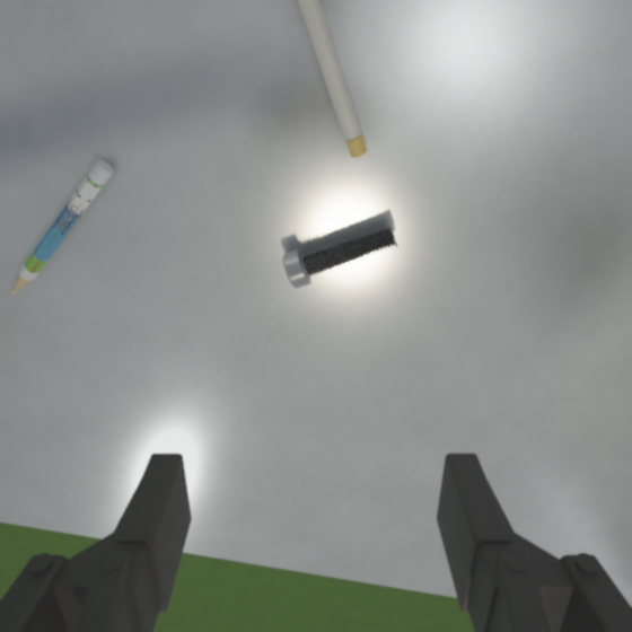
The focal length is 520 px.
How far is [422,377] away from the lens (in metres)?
0.410

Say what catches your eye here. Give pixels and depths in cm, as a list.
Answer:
- pencil (63, 224): 33.3 cm
- pen (333, 76): 28.7 cm
- bolt (334, 256): 33.6 cm

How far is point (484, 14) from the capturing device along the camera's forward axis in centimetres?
28.0

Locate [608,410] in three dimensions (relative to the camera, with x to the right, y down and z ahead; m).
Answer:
(0.241, 0.078, 0.428)

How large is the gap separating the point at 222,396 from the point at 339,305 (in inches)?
4.96

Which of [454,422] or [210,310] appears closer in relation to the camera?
[210,310]

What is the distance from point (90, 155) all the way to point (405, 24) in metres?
0.200

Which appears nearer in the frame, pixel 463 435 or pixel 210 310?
pixel 210 310

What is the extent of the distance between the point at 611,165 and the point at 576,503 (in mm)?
323

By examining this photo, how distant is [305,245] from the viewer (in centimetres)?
35.1

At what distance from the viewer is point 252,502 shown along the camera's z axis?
0.489 meters

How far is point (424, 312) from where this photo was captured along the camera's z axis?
0.379 meters

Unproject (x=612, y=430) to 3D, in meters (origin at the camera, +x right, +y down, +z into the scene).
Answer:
(0.251, 0.097, 0.440)

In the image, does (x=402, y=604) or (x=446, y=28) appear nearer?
(x=446, y=28)

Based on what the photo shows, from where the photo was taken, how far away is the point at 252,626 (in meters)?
1.959

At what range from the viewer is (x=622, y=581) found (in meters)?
0.555

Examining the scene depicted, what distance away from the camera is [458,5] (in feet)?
0.912

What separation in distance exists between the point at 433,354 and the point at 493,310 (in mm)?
55
